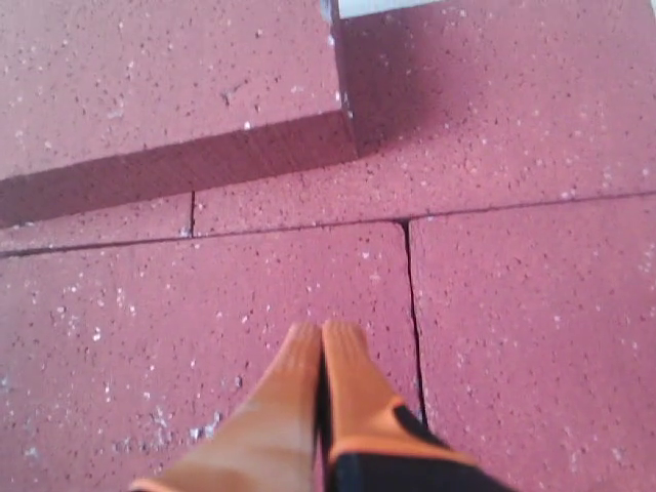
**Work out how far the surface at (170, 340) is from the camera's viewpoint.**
~251mm

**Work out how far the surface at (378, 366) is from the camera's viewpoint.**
~225mm

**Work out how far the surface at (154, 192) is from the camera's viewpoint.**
~268mm

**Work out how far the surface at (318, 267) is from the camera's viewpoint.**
~245mm

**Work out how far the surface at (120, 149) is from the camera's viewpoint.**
~230mm

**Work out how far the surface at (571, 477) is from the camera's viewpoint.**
~198mm

